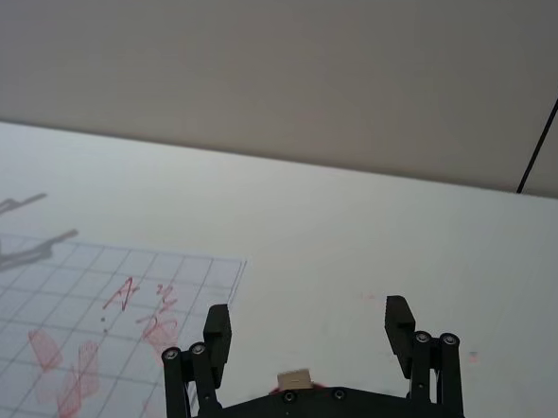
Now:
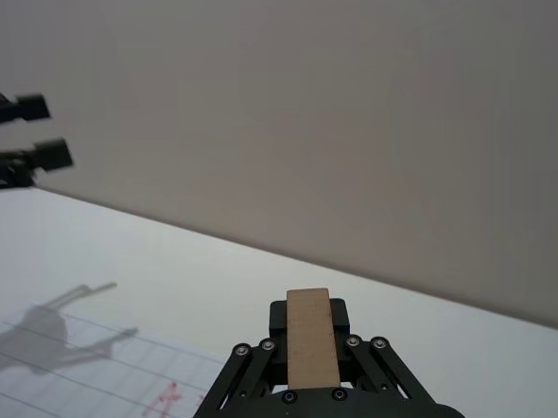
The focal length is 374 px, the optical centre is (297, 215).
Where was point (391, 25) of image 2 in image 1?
out of view
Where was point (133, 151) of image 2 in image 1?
[38, 54]
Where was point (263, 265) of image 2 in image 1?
[205, 165]
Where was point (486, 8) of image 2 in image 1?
out of view
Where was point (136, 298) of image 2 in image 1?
[75, 209]
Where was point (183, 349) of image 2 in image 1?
[134, 248]
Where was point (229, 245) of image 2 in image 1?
[167, 150]
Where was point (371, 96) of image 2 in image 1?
out of view
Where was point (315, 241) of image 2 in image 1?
[255, 135]
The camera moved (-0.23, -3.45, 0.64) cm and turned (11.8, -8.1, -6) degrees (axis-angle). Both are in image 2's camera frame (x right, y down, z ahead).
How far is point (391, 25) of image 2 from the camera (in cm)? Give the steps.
Same point in image 1: out of view, so can't triangulate
Depth by eye ≈ 30.3 cm
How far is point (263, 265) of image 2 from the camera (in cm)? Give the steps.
Same point in image 1: (205, 165)
Lens distortion: small
Without the rotation = (205, 165) rotated by (-11.8, 8.1, 6) degrees = (262, 236)
Shift in y = 236 − 265 = -29 px
Pixels from centre = 236 − 215 = 21 px
Depth = (focal length × move down − pixels from centre × move ahead) ÷ shift = (374 × (-3.45) − 21 × 0.64) ÷ (-29) = (-1290.3 − 13.44) ÷ (-29) = -1303.74 ÷ (-29) = 45.0 cm
